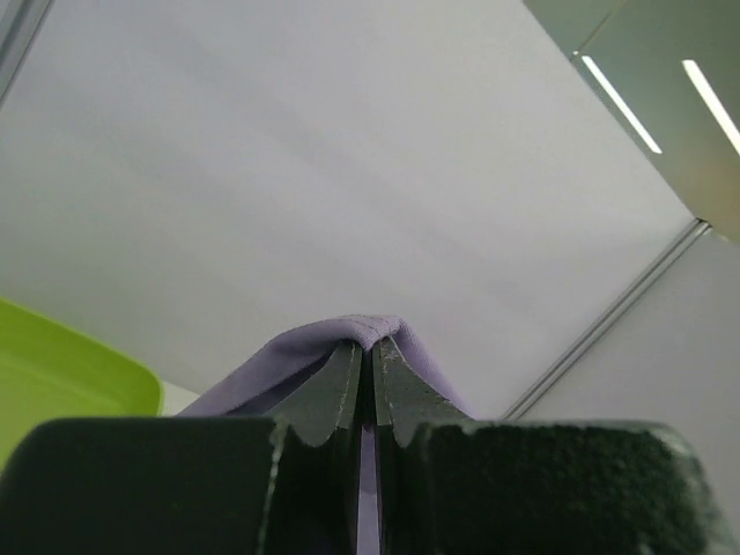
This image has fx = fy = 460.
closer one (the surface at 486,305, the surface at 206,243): the surface at 206,243
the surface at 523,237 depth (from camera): 0.934 m
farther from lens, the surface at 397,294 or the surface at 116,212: the surface at 397,294
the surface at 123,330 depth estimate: 0.828 m
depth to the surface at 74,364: 0.728 m
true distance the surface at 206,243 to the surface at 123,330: 0.233 m
